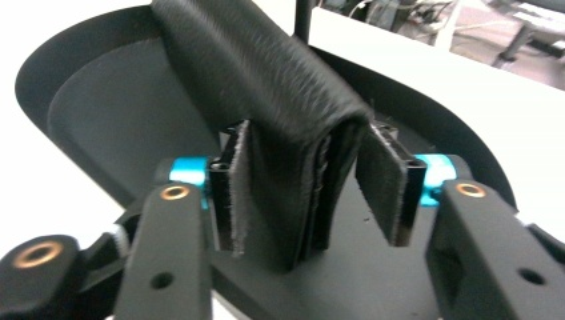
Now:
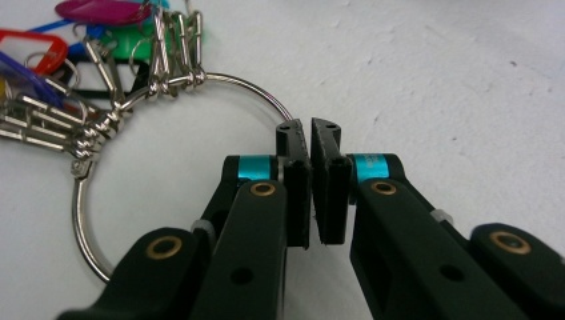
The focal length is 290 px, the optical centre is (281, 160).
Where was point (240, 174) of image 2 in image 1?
on the gripper
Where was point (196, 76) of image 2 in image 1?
out of view
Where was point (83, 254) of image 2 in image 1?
out of view
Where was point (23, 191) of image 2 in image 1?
out of view
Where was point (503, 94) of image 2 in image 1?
out of view
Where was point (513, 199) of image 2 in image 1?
out of view
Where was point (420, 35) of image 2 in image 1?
out of view
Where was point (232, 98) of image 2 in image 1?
out of view
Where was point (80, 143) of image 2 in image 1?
out of view
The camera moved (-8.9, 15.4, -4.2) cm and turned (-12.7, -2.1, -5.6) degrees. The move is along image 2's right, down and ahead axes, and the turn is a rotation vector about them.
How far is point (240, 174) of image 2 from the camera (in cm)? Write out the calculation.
Same point in image 1: it moves with the camera, so can't triangulate
Estimated depth ≈ 8.3 cm
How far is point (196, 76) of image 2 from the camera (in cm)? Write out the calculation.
Same point in image 1: out of view, so can't triangulate
Estimated depth ≈ 12.0 cm
